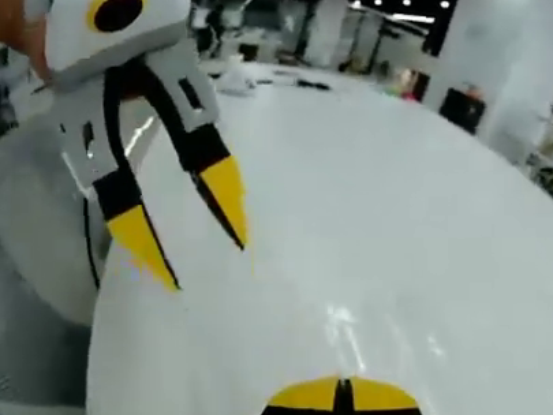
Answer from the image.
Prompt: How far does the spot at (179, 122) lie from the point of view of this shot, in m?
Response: approximately 0.146 metres

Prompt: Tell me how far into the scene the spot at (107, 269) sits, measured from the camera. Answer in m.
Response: approximately 0.247 metres

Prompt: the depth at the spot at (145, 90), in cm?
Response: approximately 14.6 centimetres

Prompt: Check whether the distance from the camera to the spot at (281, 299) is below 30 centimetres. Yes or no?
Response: yes

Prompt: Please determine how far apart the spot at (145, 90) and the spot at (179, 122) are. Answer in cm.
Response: approximately 3.3 centimetres

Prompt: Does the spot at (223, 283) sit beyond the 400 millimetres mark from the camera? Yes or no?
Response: no

